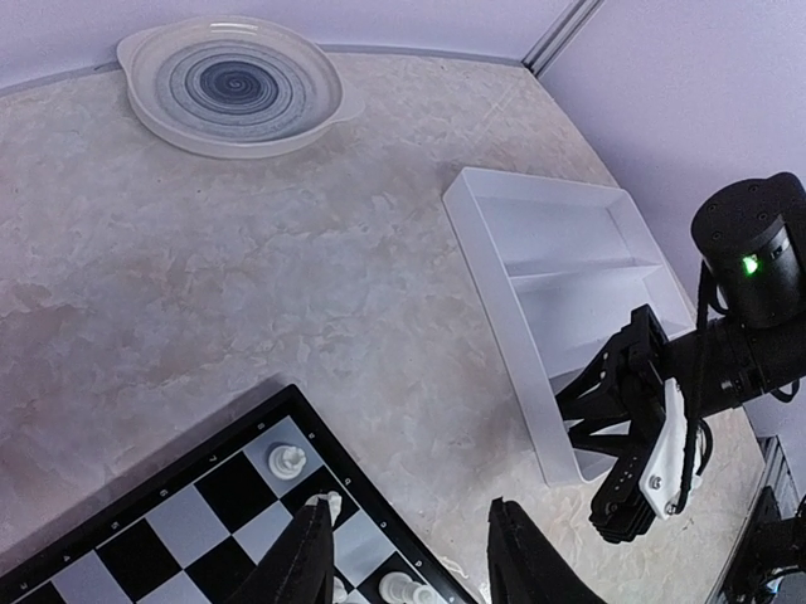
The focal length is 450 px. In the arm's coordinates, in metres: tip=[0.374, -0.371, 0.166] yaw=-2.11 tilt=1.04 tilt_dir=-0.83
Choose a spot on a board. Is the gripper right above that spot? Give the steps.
Board: at (180, 540)
Going straight down, the gripper lands at: (283, 525)
Error right in the image ≈ -0.055 m
Error up in the image ≈ -0.014 m
Image right, in the arm's axes = (cos(yaw), sin(yaw)) = (cos(-2.11), sin(-2.11)) = (-0.513, -0.858)
Image up, in the arm's axes = (-sin(yaw), cos(yaw)) = (0.858, -0.513)
Move = error right × image right + error up × image up = -0.055 × (-0.513, -0.858) + (-0.014) × (0.858, -0.513) = (0.016, 0.054) m
New position = tip + move = (0.374, -0.371) + (0.016, 0.054) = (0.390, -0.317) m
Length of the move = √(0.016² + 0.054²) = 0.056 m
Lined up (within 0.02 m)? 0.056 ≥ 0.02, so no
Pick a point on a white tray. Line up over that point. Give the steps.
White tray: at (563, 254)
Going straight down, the gripper lands at: (283, 525)
Error right in the image ≈ 0.248 m
Error up in the image ≈ 0.248 m
Image right, in the arm's axes = (cos(yaw), sin(yaw)) = (cos(-2.11), sin(-2.11)) = (-0.513, -0.858)
Image up, in the arm's axes = (-sin(yaw), cos(yaw)) = (0.858, -0.513)
Move = error right × image right + error up × image up = 0.248 × (-0.513, -0.858) + 0.248 × (0.858, -0.513) = (0.086, -0.340) m
New position = tip + move = (0.374, -0.371) + (0.086, -0.340) = (0.460, -0.711) m
Length of the move = √(0.086² + (-0.340)²) = 0.351 m
Lined up before the move (within 0.02 m)? 0.351 ≥ 0.02, so no
